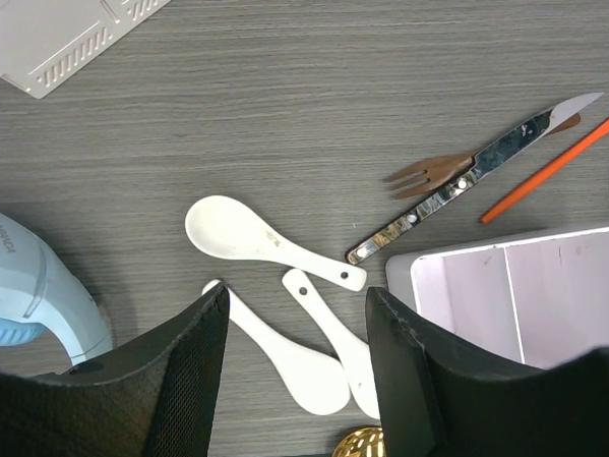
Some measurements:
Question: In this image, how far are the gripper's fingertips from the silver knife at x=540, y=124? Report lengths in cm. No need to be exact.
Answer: Around 26cm to the silver knife at x=540, y=124.

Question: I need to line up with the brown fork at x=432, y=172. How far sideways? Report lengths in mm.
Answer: 99mm to the right to line up with the brown fork at x=432, y=172.

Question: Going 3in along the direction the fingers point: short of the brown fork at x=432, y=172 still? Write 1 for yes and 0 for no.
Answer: 1

